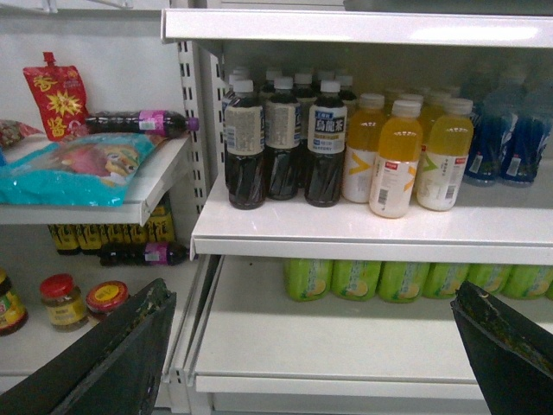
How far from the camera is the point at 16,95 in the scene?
744mm

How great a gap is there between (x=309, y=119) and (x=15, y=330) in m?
0.704

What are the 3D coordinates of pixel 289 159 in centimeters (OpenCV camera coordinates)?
(1.1, -9.4, 59.3)

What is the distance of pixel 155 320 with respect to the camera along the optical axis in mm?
86

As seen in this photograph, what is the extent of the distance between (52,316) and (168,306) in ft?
2.385

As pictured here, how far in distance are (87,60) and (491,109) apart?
81.2 centimetres

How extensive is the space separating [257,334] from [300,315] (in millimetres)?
100

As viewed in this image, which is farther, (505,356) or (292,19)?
(292,19)

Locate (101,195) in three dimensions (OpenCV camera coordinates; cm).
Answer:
(-24.5, -2.6, 47.0)

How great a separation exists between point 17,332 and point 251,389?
0.484 metres

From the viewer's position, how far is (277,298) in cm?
77.7

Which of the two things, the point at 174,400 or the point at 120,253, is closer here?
the point at 174,400

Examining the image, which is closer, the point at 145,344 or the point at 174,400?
the point at 145,344

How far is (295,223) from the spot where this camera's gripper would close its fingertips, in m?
0.464

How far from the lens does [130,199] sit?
52.0 centimetres

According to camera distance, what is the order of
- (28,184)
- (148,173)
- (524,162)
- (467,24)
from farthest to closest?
(524,162) > (148,173) > (28,184) > (467,24)

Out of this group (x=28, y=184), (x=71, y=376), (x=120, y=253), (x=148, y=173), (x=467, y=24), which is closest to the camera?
(x=71, y=376)

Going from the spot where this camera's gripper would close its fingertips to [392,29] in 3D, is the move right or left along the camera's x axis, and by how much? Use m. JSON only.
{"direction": "right", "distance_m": 0.111}

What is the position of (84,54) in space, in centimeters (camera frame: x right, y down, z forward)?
(-41.1, -33.2, 71.7)

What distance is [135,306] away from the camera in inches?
3.35

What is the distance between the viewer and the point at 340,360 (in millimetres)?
643

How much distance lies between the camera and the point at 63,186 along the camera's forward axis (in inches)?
18.67

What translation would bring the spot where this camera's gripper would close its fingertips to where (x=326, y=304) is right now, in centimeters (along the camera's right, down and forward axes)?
(8.6, 17.4, 66.0)

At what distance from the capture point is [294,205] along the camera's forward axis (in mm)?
615

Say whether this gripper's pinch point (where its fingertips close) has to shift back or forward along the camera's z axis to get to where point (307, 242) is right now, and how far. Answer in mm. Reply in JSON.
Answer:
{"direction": "forward", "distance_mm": 426}

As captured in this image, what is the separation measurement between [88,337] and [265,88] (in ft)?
1.757

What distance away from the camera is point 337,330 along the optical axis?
0.700 m
